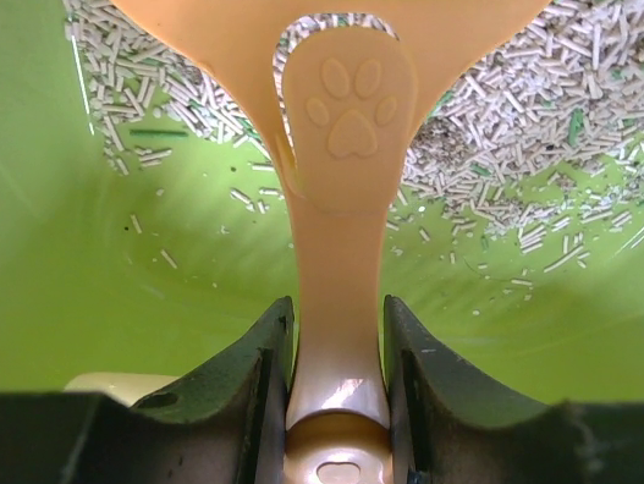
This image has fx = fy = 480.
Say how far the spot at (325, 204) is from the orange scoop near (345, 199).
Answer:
~0.4 centimeters
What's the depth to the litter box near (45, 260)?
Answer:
It's 17.7 centimeters away.
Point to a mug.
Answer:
I don't see the mug anywhere in the frame.
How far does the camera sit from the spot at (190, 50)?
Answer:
It's 8.9 centimeters away.
